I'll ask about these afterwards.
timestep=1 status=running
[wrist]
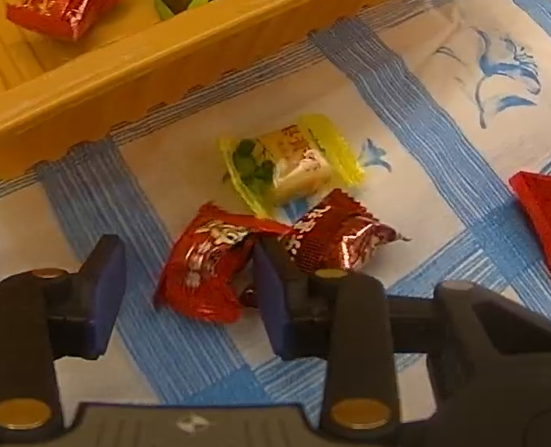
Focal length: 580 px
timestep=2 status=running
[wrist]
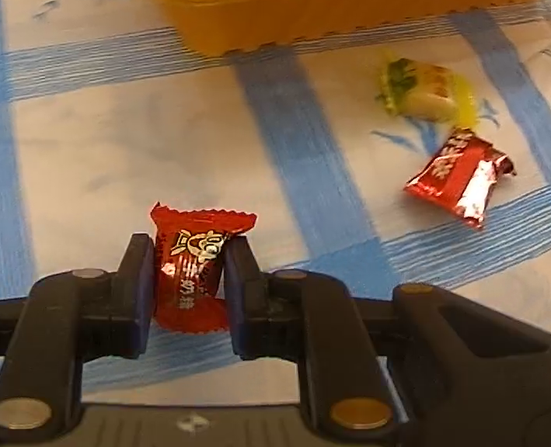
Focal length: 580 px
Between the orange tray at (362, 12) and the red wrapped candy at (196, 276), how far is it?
14.5 centimeters
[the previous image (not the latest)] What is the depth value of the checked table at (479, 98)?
23.2 centimeters
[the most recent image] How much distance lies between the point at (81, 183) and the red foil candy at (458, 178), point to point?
13.9 centimeters
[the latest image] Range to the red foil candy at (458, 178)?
21.3 centimeters
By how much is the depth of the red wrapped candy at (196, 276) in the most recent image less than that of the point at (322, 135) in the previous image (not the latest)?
5.9 centimeters
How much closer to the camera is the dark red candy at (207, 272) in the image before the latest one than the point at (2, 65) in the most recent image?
3.9 centimeters
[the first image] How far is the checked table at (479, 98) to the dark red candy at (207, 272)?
14.1 centimeters
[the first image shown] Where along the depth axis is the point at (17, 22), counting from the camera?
19.2 centimeters
